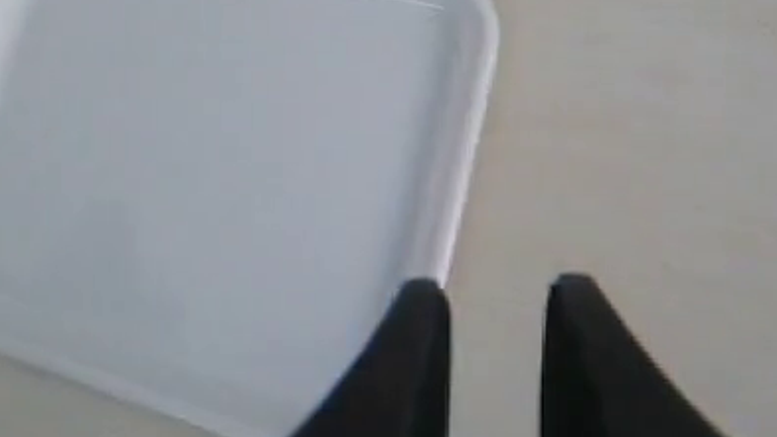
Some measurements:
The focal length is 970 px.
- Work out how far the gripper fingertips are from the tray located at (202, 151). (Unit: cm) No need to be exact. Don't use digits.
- Thirty-two centimetres
